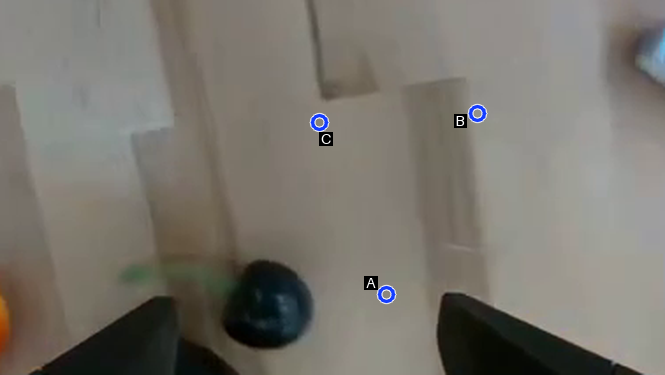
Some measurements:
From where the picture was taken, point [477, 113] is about 180 mm away.
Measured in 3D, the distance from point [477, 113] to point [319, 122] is 48 mm.
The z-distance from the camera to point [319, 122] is 172 mm.
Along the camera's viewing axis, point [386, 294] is 179 mm out.
